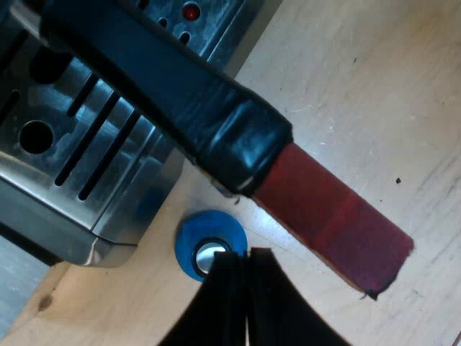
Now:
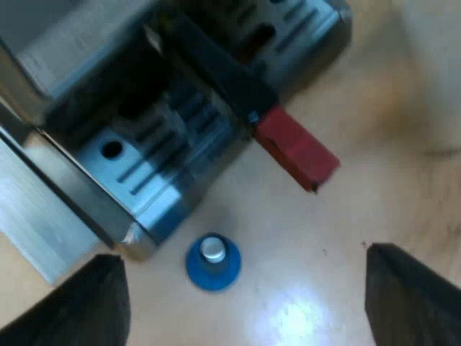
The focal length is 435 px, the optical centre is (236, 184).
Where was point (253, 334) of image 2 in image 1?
hidden
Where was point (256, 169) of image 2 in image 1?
hidden
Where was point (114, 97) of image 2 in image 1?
[15, 50]
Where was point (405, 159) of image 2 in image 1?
[444, 53]
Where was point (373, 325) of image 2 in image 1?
on the gripper
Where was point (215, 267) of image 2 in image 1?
hidden
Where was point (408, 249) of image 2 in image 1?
[454, 178]
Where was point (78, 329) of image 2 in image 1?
on the gripper
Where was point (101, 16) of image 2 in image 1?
out of view
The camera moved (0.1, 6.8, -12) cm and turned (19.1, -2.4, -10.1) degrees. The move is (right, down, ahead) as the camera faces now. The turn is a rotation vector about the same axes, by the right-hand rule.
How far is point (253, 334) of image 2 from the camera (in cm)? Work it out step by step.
Same point in image 1: hidden, so can't triangulate
Depth by eye ~ 38.7 cm
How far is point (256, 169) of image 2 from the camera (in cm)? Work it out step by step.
Same point in image 1: hidden, so can't triangulate
Depth by eye ~ 43.8 cm
